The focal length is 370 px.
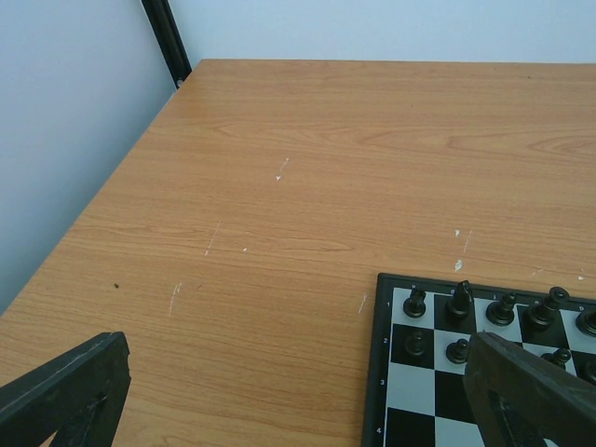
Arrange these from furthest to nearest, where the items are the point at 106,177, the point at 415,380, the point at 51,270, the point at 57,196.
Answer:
the point at 106,177
the point at 57,196
the point at 51,270
the point at 415,380

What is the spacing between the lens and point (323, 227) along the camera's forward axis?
379 mm

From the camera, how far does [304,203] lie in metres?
0.403

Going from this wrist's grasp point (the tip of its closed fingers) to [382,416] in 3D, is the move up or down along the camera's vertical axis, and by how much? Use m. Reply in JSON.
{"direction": "down", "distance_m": 0.097}

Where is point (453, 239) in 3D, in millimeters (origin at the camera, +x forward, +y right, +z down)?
(352, 154, 14)

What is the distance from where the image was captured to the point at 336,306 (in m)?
0.321

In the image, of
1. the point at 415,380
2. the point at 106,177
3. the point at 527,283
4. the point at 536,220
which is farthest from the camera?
the point at 106,177

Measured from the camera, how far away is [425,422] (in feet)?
0.798

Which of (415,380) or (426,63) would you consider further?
(426,63)

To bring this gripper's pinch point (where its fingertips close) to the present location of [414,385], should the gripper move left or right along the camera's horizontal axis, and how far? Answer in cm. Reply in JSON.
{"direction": "right", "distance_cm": 8.5}

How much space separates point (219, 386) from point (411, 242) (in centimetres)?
21.7

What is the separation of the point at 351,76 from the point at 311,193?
25.5 cm

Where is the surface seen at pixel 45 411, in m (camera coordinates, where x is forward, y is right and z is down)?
(0.065, -0.045, 0.033)

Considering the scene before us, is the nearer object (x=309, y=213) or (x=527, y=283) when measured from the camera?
(x=527, y=283)

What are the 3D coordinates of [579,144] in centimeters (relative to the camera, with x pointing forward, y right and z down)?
(41.8, 33.1, -9.4)

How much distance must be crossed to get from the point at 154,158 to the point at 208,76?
0.687 ft

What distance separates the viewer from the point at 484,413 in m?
0.085

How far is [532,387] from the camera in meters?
0.069

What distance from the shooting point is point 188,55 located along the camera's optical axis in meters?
0.656

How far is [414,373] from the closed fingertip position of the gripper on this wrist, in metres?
0.202

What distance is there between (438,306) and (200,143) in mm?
362

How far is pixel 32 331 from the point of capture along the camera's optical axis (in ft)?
1.112

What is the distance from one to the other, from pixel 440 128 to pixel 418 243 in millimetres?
188

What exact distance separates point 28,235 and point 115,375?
17.36 inches

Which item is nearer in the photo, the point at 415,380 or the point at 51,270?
the point at 415,380

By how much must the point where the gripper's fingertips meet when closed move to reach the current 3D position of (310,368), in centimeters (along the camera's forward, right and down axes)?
(19.4, 1.2, 7.9)

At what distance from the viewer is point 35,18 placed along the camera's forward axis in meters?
0.413
